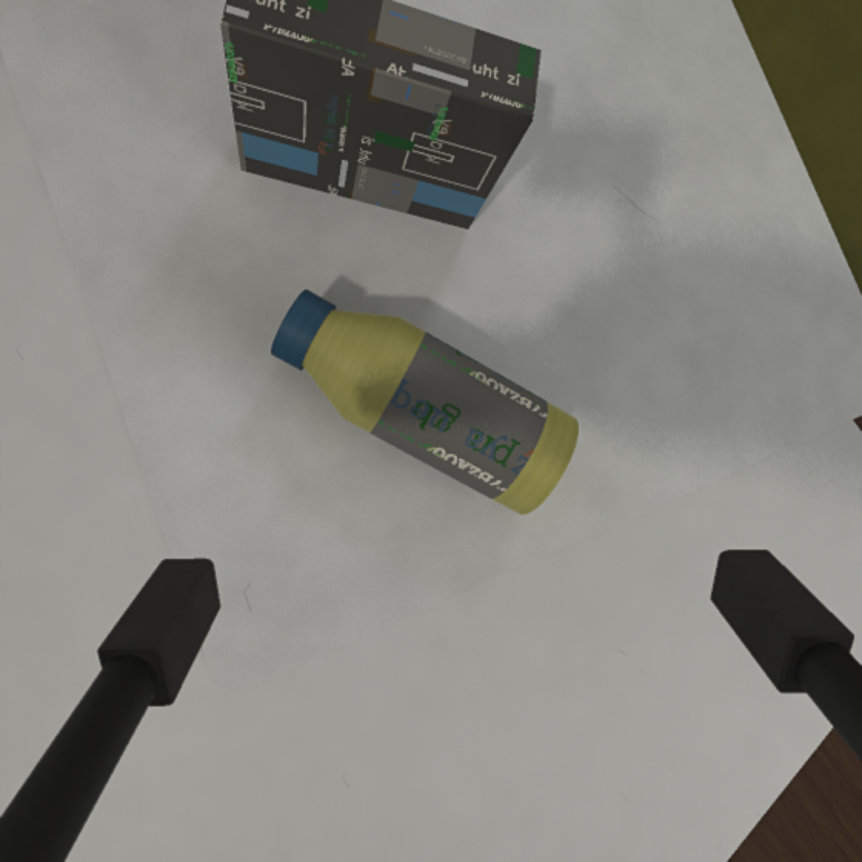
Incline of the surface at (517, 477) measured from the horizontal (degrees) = 41
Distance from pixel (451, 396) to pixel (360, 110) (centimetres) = 11.1
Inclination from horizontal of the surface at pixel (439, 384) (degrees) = 1
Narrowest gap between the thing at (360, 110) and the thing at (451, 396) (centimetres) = 6.0
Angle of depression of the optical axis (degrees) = 74
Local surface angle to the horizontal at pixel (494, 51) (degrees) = 0
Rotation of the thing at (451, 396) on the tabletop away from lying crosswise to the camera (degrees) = 27
